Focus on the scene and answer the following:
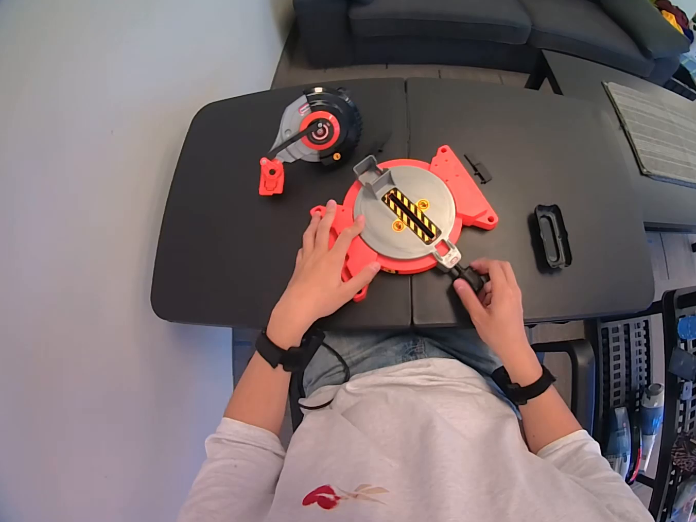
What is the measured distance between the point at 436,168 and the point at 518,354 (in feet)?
0.970

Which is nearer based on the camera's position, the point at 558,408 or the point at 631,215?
the point at 558,408

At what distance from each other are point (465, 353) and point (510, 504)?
0.310 metres

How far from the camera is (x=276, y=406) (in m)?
0.381

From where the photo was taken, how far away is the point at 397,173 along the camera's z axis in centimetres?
45.6

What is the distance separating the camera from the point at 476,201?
1.437 feet

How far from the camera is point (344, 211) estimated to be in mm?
460

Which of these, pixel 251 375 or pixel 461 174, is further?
pixel 461 174

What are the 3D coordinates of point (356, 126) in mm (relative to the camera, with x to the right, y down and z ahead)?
(8, -218, 486)

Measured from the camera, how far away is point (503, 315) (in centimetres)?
36.1

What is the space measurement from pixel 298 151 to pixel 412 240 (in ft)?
0.759

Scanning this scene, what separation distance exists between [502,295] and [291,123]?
1.305ft

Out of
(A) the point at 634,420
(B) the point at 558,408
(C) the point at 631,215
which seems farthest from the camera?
(A) the point at 634,420

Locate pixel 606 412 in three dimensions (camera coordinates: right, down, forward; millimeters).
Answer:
(944, 589, 795)

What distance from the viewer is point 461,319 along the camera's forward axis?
435 millimetres

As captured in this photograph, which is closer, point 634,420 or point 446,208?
point 446,208

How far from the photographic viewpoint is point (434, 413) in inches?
12.37

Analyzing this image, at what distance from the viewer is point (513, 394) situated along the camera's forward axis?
0.355 metres

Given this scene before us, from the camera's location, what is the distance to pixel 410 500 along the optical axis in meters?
0.214

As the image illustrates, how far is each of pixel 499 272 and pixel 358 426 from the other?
0.275 m

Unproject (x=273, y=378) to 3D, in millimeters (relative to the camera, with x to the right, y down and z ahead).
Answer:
(-98, 146, 372)

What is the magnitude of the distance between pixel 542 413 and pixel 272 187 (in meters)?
0.519

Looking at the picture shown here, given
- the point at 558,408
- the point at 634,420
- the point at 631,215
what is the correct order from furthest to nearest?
the point at 634,420, the point at 631,215, the point at 558,408
